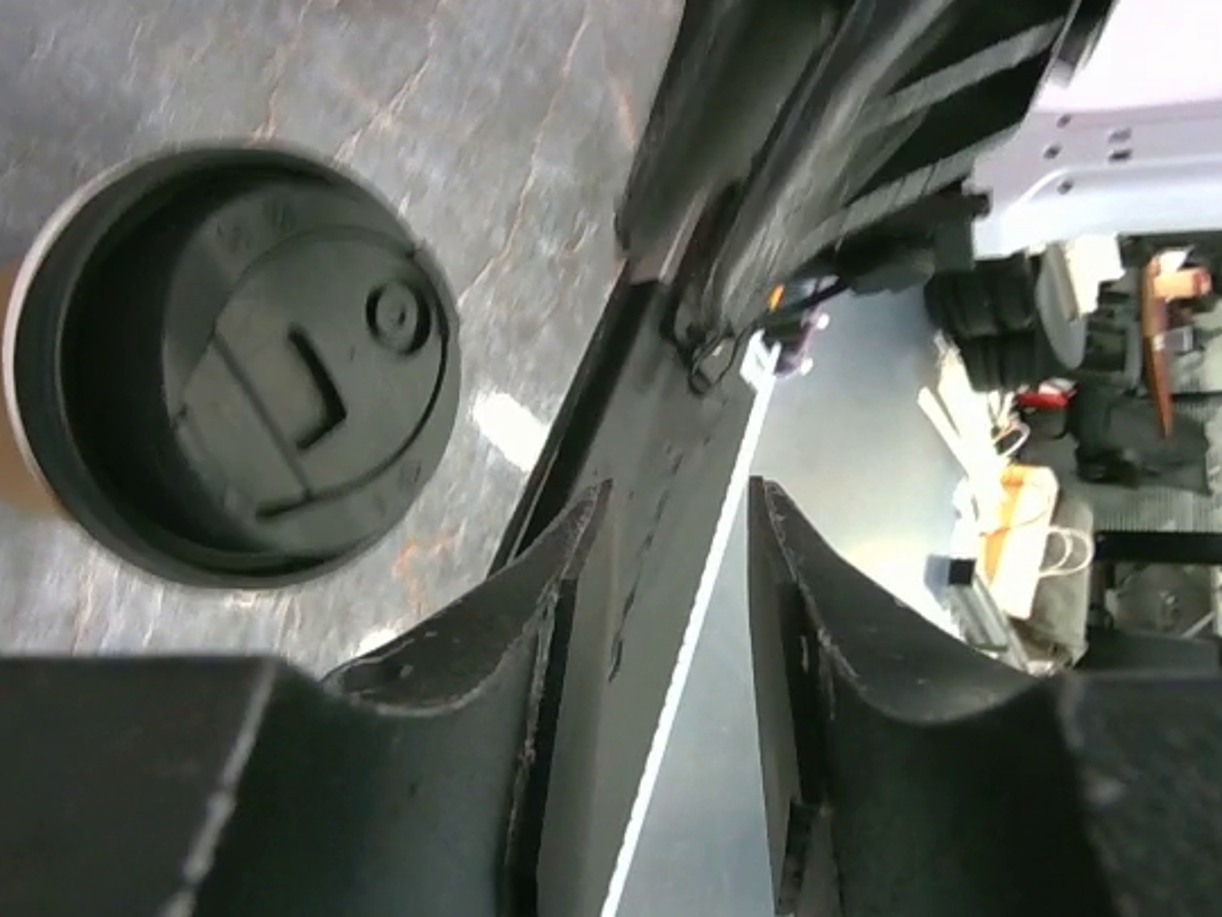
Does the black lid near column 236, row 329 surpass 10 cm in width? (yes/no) no
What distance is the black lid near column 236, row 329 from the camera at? 15.9 cm
